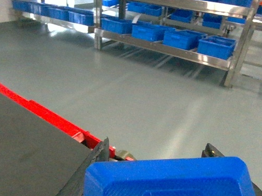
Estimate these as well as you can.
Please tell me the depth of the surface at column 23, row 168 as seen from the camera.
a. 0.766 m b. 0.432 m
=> b
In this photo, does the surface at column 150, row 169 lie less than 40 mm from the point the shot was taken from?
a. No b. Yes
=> a
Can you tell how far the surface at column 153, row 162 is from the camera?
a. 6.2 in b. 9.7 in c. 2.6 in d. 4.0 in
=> c
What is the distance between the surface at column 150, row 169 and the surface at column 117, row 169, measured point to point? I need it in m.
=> 0.010 m.
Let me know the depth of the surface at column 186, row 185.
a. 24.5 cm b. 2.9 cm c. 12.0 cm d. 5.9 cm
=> d
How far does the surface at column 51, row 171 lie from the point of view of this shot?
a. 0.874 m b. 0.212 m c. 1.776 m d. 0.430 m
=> d
